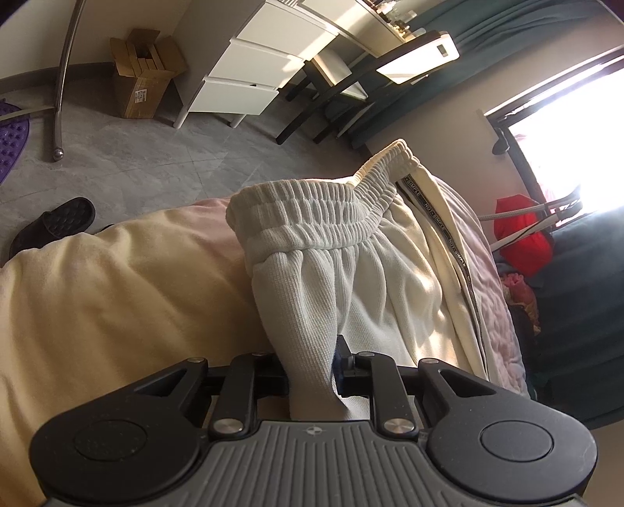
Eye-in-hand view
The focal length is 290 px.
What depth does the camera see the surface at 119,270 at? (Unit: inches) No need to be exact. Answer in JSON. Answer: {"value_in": 5}
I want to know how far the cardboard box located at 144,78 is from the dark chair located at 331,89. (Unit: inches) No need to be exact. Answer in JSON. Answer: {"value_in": 29}
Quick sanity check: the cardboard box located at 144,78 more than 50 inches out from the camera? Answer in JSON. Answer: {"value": false}
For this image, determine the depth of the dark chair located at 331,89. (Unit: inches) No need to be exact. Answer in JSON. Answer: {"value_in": 41}
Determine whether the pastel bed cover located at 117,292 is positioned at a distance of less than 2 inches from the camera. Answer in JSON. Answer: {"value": false}
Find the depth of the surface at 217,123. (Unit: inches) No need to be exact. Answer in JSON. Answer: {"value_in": 43}
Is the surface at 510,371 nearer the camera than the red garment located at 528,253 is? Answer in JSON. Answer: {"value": true}
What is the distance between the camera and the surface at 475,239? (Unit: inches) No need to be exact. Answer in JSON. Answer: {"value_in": 23}
